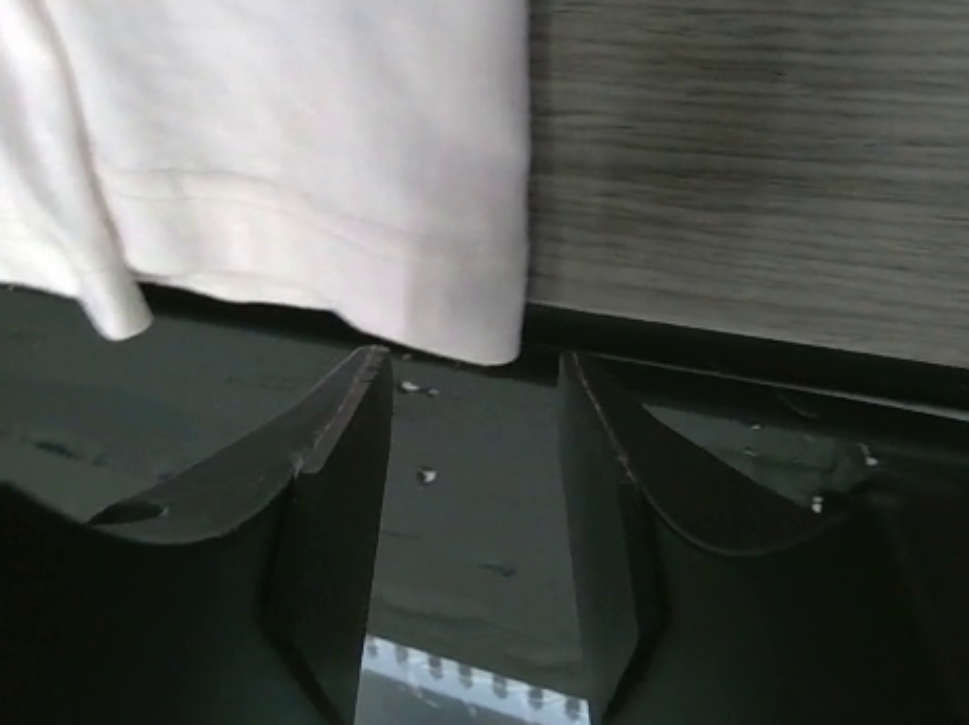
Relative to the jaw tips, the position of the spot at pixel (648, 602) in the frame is lower.
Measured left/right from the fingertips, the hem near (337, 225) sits 3 centimeters left.
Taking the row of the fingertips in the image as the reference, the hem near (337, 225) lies above it.
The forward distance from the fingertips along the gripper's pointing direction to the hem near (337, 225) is 4 centimeters.
